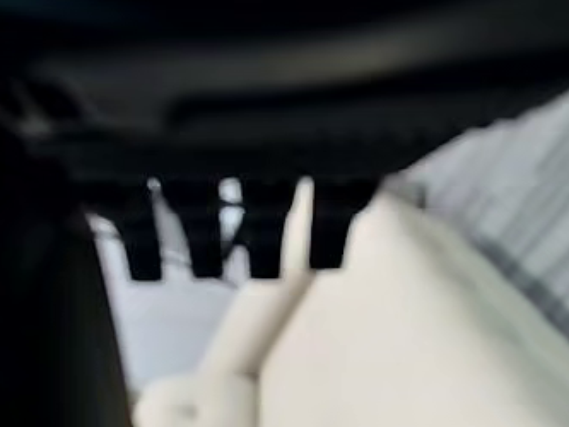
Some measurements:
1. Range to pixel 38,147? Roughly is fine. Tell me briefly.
6 centimeters from the camera.
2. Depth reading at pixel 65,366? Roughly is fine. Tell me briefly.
6 centimeters or so.
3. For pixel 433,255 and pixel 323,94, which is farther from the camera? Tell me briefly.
Pixel 433,255.
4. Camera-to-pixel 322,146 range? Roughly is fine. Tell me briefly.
Around 7 centimeters.
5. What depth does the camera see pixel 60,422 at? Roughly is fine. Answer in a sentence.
I'd say 6 centimeters.
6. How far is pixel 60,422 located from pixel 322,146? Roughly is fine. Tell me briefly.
Best guess: 5 centimeters.
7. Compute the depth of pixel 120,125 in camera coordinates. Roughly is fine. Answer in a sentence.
It's 6 centimeters away.
